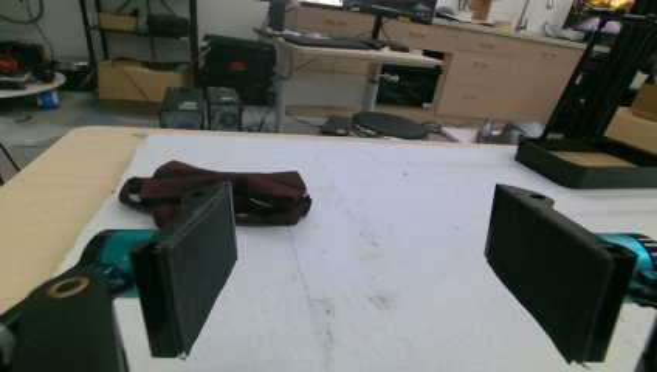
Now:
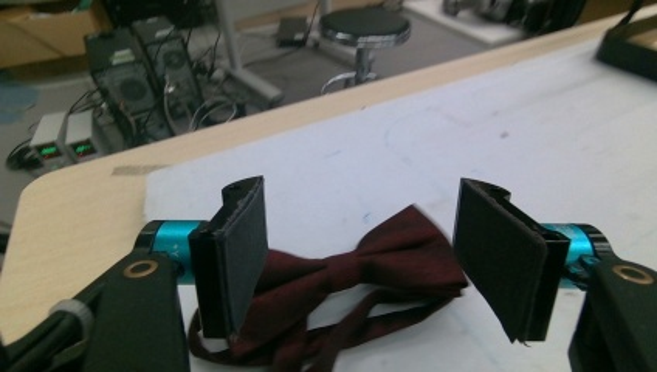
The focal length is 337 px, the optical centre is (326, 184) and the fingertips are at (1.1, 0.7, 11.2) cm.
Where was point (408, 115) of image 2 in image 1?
[344, 150]
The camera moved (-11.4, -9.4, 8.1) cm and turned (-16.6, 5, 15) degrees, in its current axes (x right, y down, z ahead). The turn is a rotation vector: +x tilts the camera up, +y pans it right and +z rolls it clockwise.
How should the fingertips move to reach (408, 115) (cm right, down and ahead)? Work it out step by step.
Match in image 1: (344, 150)
Lens distortion: small
Without the rotation = (344, 150) rotated by (16.6, -5, -15) degrees = (291, 47)
Shift in x = 291 - 408 = -117 px
Pixels from centre = 291 - 326 = -35 px
Depth = (focal length * move right - pixels from centre * move ahead) / shift = (337 * (-11.4) - (-35) * 8.1) / (-117) = (-3841.8 - (-283.5)) / (-117) = -3558.3 / (-117) = 30.4 cm
Right of the camera = (x - centre x) * depth / focal length = (408 - 326) * 30.4 / 337 = 7.4 cm
Down from the camera = (y - centre y) * depth / focal length = (115 - 184) * 30.4 / 337 = -6.2 cm
Offset = (right, down, depth) - fingertips = (7.4, -6.2, 30.4) - (1.1, 0.7, 11.2) = (6.3, -6.9, 19.2) cm
Would closing now pinch that exact spot? no
